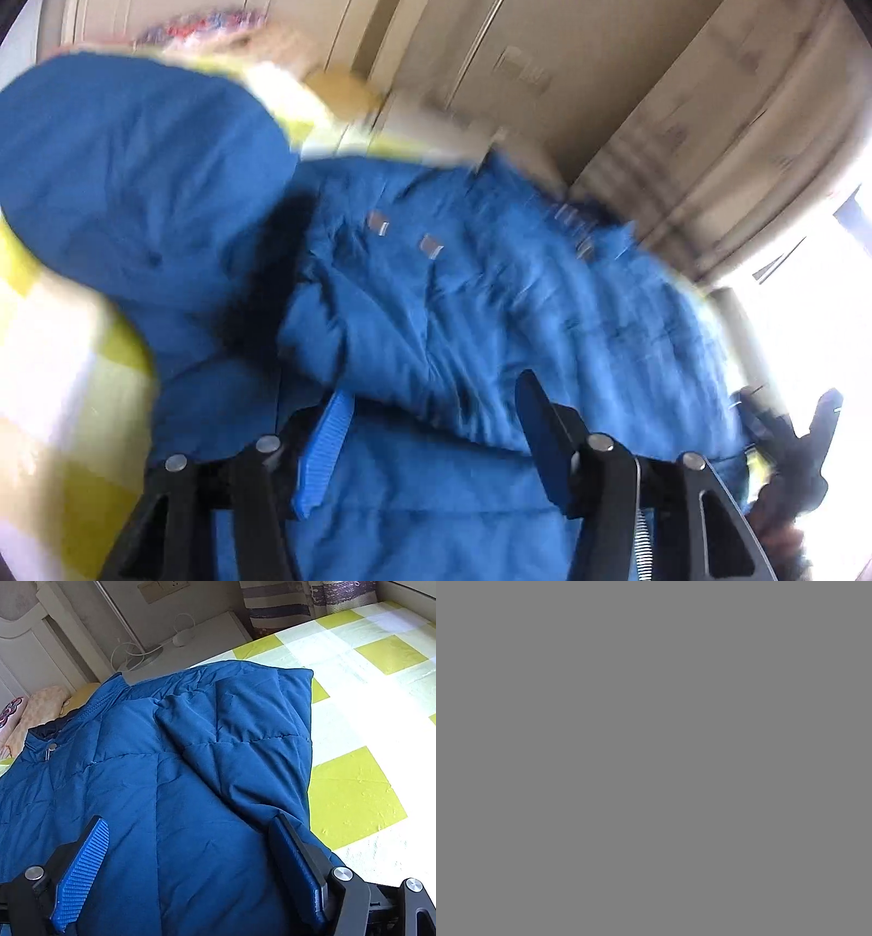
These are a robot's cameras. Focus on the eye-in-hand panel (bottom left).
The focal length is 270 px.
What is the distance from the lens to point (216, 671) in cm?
23.9

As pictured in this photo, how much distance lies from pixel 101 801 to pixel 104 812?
0.01 meters

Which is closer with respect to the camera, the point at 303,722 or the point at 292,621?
the point at 303,722

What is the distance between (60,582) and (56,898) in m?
1.15

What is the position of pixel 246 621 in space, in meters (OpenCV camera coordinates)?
(0.116, -0.503, 0.885)

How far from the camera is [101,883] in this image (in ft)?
0.40

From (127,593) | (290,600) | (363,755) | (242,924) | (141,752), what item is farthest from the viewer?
(127,593)

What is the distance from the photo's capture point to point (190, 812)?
14.2 centimetres

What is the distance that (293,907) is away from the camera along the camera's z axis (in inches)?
3.63

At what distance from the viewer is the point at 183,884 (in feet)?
0.38

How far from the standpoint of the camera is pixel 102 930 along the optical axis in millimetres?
107

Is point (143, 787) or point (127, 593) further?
point (127, 593)

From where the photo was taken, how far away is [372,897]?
0.222 feet

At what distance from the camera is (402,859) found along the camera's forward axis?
0.10m

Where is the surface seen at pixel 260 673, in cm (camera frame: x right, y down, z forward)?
(3.5, -6.5, 19.8)

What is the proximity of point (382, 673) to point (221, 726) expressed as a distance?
15.3 centimetres

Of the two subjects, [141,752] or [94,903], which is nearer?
[94,903]

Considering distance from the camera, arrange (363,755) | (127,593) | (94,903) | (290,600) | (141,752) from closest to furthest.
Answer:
(94,903), (363,755), (141,752), (290,600), (127,593)

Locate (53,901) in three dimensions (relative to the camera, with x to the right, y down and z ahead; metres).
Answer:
(-0.047, 0.043, 0.059)

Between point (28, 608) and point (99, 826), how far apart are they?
3.929 feet

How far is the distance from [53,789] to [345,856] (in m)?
0.24

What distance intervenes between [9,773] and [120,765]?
297 millimetres

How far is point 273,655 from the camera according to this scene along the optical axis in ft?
0.89
